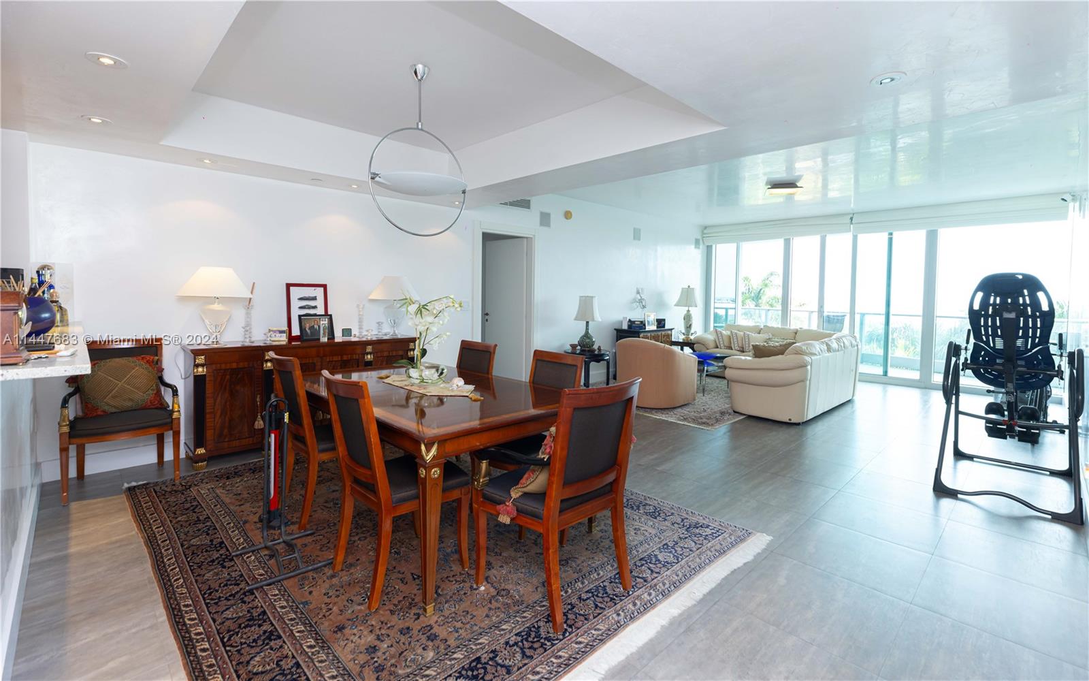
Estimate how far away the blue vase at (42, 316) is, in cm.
176.7
